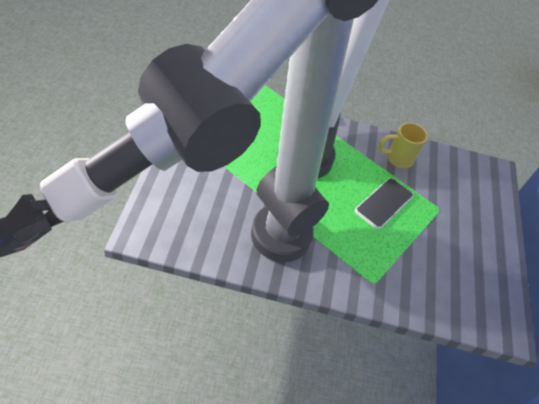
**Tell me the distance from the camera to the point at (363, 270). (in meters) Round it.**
1.1 m

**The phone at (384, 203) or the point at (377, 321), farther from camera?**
the phone at (384, 203)

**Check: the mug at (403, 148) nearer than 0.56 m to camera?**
no

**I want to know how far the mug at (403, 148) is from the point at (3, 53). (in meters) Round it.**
1.8 m

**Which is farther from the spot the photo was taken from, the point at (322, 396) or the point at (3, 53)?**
the point at (3, 53)

